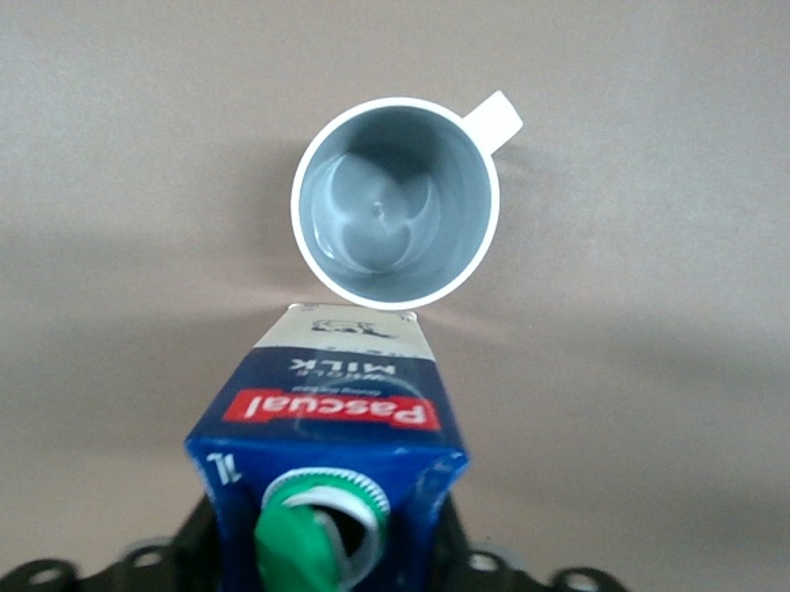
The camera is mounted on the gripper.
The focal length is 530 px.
Can you see the cup? (yes/no) Answer: Yes
Locate a green cap and estimate the distance from the camera (inches). Answer: (299, 557), 4.4 inches
